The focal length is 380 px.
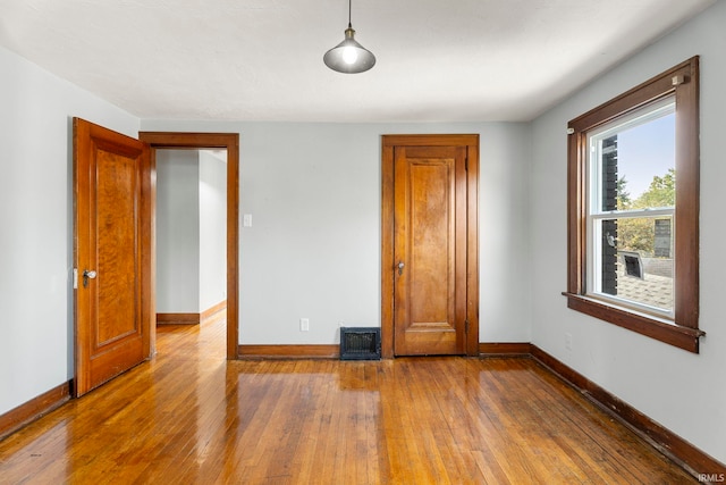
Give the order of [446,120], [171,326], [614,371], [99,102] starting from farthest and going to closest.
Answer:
[171,326] → [446,120] → [99,102] → [614,371]

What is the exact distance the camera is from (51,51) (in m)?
2.41

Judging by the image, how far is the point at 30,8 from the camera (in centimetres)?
194

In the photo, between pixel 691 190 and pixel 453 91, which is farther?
pixel 453 91

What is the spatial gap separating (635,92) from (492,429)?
2.34 metres

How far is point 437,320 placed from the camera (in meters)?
3.90

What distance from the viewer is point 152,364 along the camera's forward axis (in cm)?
369

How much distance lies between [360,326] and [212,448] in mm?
1898

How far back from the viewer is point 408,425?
2490 mm

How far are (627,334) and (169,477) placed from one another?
287cm

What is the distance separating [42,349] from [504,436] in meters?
3.17

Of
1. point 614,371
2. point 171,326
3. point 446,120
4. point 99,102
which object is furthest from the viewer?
point 171,326

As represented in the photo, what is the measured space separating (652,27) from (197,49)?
264cm

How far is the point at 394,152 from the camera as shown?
386 centimetres

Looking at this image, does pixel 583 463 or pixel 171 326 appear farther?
pixel 171 326

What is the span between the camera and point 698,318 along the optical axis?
6.57 ft

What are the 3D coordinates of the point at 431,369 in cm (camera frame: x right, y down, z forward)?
(64, 118, 353)

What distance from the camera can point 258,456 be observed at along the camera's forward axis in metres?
2.15

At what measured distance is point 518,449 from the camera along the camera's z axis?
2221 mm

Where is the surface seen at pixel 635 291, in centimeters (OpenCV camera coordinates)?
(185, 33, 258)

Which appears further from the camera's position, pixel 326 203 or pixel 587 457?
pixel 326 203

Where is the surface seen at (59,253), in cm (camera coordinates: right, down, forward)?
(-226, 8, 284)

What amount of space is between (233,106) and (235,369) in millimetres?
2401
